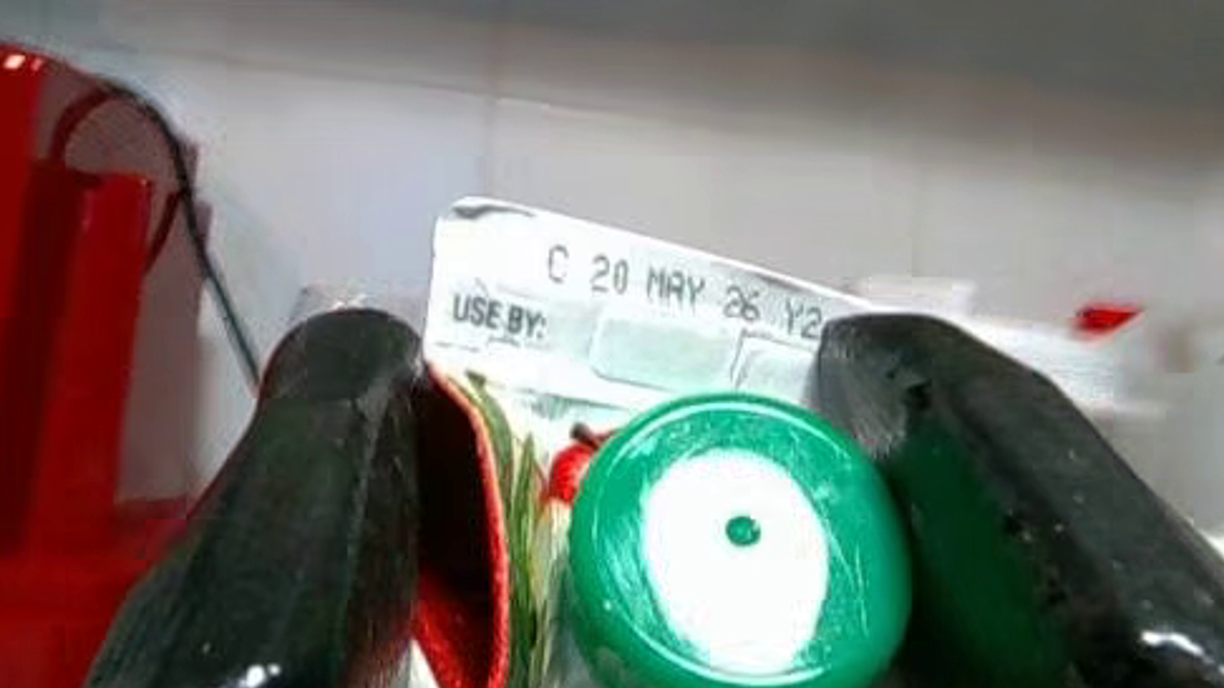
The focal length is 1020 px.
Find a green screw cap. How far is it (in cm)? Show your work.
Pixel: (736, 580)
Endpoints: (570, 580), (907, 580)
Size in pixels = 907 - 570 = 337 px
Physical size: about 2.6 cm
Depth = focal length * physical size / size in pixels = 1020 * 2.6 / 337 = 7.9 cm
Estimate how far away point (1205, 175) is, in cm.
74.9
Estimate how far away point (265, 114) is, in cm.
63.3
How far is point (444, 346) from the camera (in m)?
0.10
